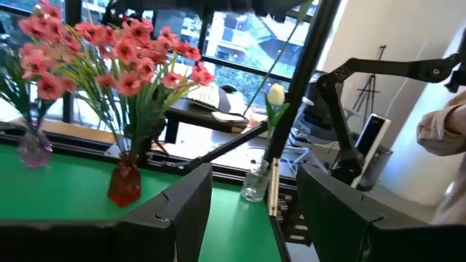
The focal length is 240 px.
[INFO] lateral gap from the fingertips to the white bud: 2.6 in right
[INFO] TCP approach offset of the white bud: 14.1 in
